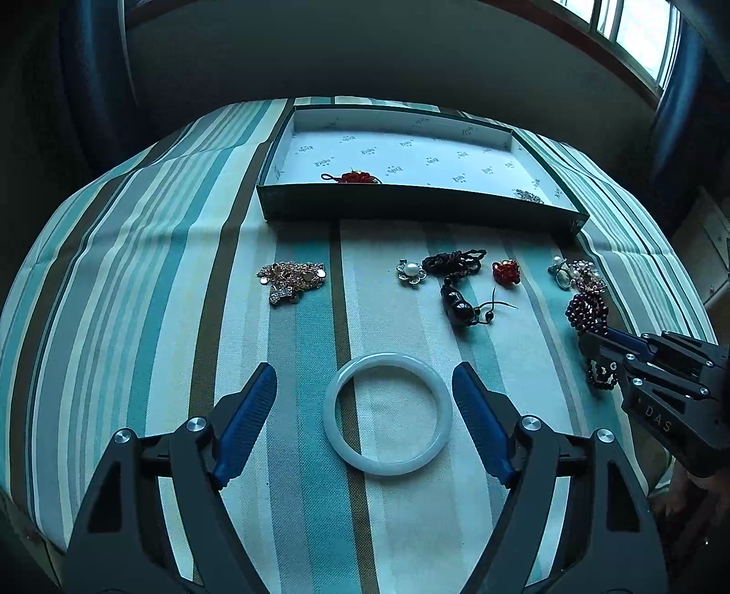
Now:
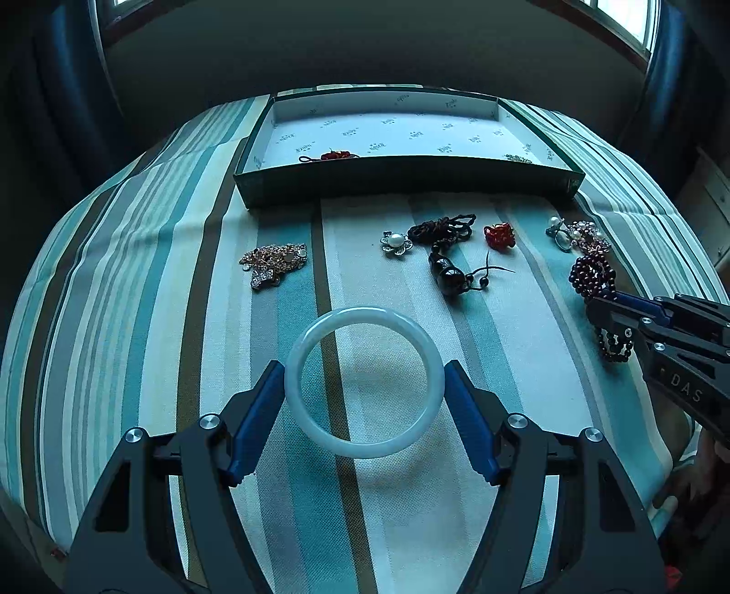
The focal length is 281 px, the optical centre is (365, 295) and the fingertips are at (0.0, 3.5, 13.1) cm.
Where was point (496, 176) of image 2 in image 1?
[506, 214]
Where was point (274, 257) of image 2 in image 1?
[294, 274]
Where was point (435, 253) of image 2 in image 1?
[447, 285]
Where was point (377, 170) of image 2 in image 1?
[396, 198]
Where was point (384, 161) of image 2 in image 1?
[403, 190]
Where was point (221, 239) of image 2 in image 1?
[238, 248]
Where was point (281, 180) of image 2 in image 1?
[304, 197]
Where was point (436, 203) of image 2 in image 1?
[450, 234]
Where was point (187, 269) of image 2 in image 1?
[202, 275]
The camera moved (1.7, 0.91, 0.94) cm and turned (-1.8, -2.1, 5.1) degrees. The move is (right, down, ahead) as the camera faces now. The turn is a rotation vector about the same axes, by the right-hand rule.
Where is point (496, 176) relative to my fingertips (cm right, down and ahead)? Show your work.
In image 1: (506, 214)
Lens distortion: large, but it mostly cancels out here
Corrected for the turn = (506, 214) rotated by (1.8, 2.1, -5.1) degrees = (512, 190)
Shift in x = 512 - 496 = 16 px
Pixels from centre = 512 - 365 = 147 px
Depth = (focal length * move right - pixels from centre * move ahead) / shift = (281 * 1.7 - 147 * 0.94) / 16 = (477.7 - 138.18) / 16 = 339.52 / 16 = 21.2 cm
Right of the camera: about 11.5 cm
Down from the camera: about -10.5 cm
Offset = (right, down, depth) - fingertips = (11.5, -10.5, 21.2) - (0.0, 3.5, 13.1) = (11.5, -14.0, 8.1) cm
Between the fingers? no
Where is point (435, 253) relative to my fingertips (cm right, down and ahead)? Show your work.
In image 1: (447, 285)
Lens distortion: small
Corrected for the turn = (447, 285) rotated by (1.8, 2.1, -5.1) degrees = (457, 268)
Shift in x = 457 - 435 = 22 px
Pixels from centre = 457 - 365 = 92 px
Depth = (focal length * move right - pixels from centre * move ahead) / shift = (281 * 1.7 - 92 * 0.94) / 22 = (477.7 - 86.48) / 22 = 391.22 / 22 = 17.8 cm
Right of the camera: about 4.6 cm
Down from the camera: about -2.8 cm
Offset = (right, down, depth) - fingertips = (4.6, -2.8, 17.8) - (0.0, 3.5, 13.1) = (4.6, -6.3, 4.7) cm
Between the fingers? no
